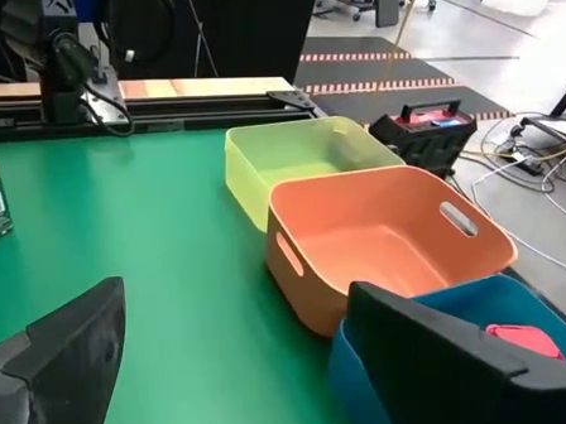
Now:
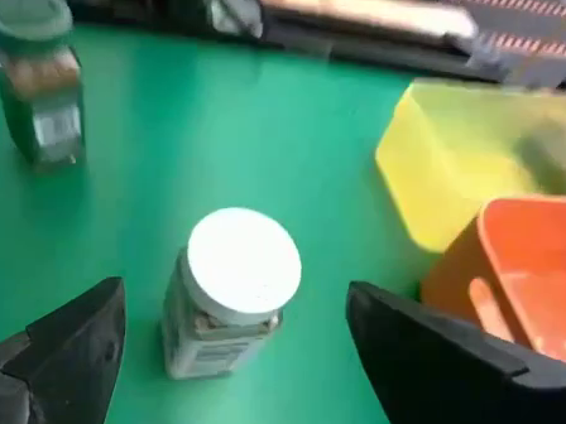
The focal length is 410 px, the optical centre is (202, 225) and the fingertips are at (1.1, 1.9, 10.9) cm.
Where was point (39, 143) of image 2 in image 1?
out of view
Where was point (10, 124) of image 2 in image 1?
out of view
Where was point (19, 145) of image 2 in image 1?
out of view
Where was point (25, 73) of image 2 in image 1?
out of view
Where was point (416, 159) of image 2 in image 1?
[243, 177]
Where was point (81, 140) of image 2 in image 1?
[7, 214]
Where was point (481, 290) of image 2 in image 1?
[288, 250]
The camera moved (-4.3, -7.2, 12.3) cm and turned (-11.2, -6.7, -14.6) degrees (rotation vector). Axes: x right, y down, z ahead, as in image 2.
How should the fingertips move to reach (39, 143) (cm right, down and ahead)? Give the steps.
Match in image 1: out of view, so can't triangulate
Depth by eye ≈ 26.8 cm
Right of the camera = (x - centre x) · depth / focal length = (39 - 202) · 26.8 / 410 = -10.7 cm
Down from the camera = (y - centre y) · depth / focal length = (143 - 225) · 26.8 / 410 = -5.4 cm
Offset = (right, down, depth) - fingertips = (-10.7, -5.4, 26.8) - (1.1, 1.9, 10.9) = (-11.8, -7.3, 15.9) cm
Between the fingers? no
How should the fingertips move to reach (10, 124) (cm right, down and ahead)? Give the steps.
Match in image 1: out of view, so can't triangulate
Depth by eye ≈ 26.9 cm
Right of the camera = (x - centre x) · depth / focal length = (10 - 202) · 26.9 / 410 = -12.6 cm
Down from the camera = (y - centre y) · depth / focal length = (124 - 225) · 26.9 / 410 = -6.6 cm
Offset = (right, down, depth) - fingertips = (-12.6, -6.6, 26.9) - (1.1, 1.9, 10.9) = (-13.7, -8.5, 16.0) cm
Between the fingers? no
